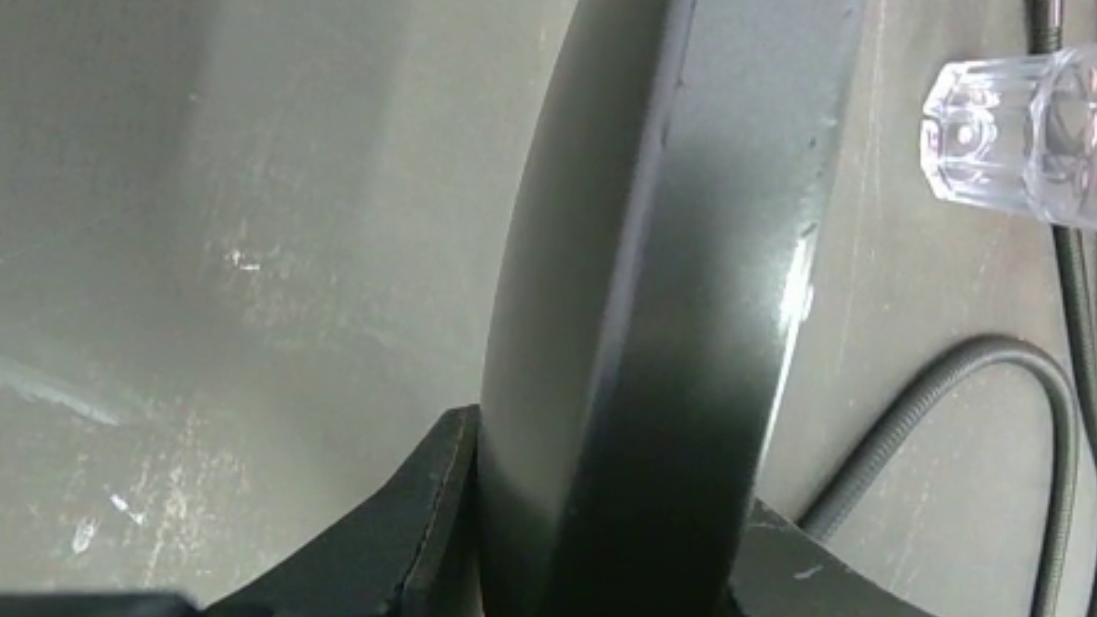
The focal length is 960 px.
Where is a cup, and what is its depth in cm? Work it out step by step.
Location: (1068, 138)
Edge pixels: (1056, 52), (1056, 224)
Apparent span = 224 - 52 = 172 px
True span ≈ 7.2 cm
Depth = focal length * true span / apparent span = 960 * 7.2 / 172 = 40.2 cm
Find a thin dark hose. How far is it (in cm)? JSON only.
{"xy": [975, 356], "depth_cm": 51.5}
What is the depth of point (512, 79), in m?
0.273
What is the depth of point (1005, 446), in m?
0.573
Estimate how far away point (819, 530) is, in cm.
43.1
